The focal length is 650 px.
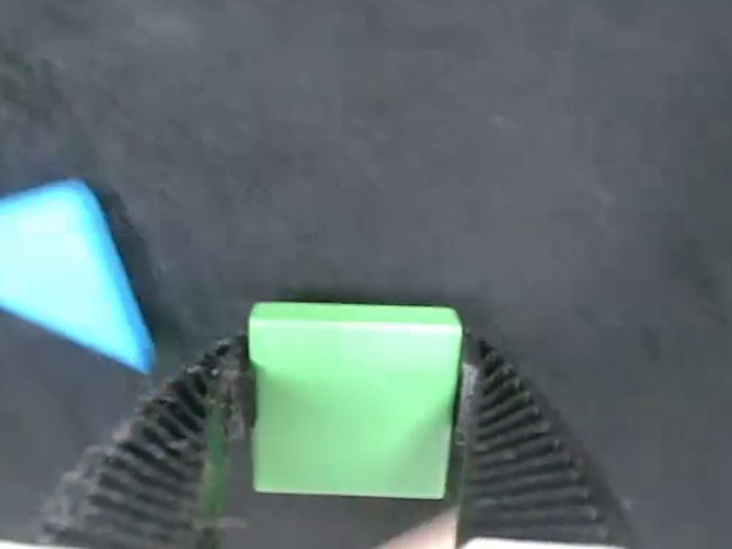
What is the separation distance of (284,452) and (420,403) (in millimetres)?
30

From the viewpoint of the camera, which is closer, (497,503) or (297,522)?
(497,503)

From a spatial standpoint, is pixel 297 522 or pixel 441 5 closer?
pixel 441 5

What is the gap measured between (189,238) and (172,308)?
0.02 metres

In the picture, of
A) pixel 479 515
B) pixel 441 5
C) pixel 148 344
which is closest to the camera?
pixel 479 515

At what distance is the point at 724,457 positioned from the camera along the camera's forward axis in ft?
0.51

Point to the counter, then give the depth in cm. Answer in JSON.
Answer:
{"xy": [557, 108], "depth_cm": 11.8}

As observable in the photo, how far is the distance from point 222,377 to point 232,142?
0.04 meters

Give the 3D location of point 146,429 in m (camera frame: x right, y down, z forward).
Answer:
(-0.034, 0.024, 0.100)

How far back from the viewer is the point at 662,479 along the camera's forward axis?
0.511ft

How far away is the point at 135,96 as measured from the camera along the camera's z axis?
0.11 m

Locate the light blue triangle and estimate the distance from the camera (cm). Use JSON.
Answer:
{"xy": [33, 268], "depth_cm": 12.1}

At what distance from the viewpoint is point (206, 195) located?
4.72 inches

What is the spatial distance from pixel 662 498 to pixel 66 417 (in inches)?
5.42

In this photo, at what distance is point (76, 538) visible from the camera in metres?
0.08

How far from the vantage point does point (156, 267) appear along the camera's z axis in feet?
0.41

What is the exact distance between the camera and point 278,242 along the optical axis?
4.92 inches

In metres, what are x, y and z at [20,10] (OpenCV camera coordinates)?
(-0.057, -0.043, 0.105)

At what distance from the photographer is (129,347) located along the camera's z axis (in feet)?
0.42
